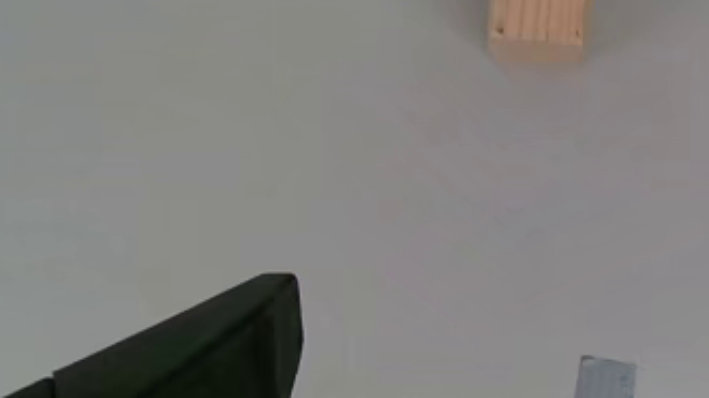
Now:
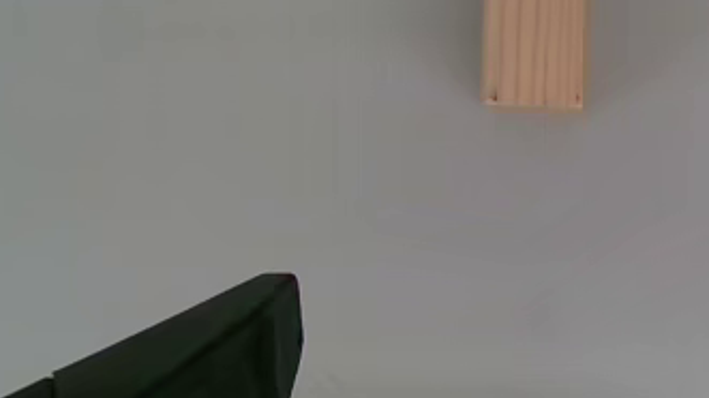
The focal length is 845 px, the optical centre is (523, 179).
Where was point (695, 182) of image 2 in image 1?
[683, 142]
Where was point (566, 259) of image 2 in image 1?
[557, 210]
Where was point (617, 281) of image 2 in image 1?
[606, 233]
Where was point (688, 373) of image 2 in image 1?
[669, 325]
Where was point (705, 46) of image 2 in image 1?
[698, 12]
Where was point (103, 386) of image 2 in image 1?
on the gripper
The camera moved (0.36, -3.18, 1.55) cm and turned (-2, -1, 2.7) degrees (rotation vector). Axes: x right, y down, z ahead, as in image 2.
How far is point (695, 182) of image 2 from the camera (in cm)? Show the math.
In image 1: (683, 142)
Lens distortion: small
With the camera's turn undone = (683, 142) rotated by (2, 1, -2.7) degrees = (696, 104)
Disparity in y = 104 - 182 = -78 px
Pixels from centre = 104 - 179 = -75 px
Depth = (focal length × move down - pixels from centre × move ahead) / disparity = (845 × (-3.18) - (-75) × 1.55) / (-78) = (-2687.1 - (-116.25)) / (-78) = -2570.85 / (-78) = 33.0 cm
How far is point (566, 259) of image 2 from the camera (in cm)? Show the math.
In image 1: (557, 210)
Lens distortion: small
With the camera's turn undone = (557, 210) rotated by (2, 1, -2.7) degrees = (572, 179)
Disparity in y = 179 - 259 = -80 px
Pixels from centre = 179 - 179 = 0 px
Depth = (focal length × move down - pixels from centre × move ahead) / disparity = (845 × (-3.18) - 0 × 1.55) / (-80) = (-2687.1 - 0) / (-80) = -2687.1 / (-80) = 33.6 cm
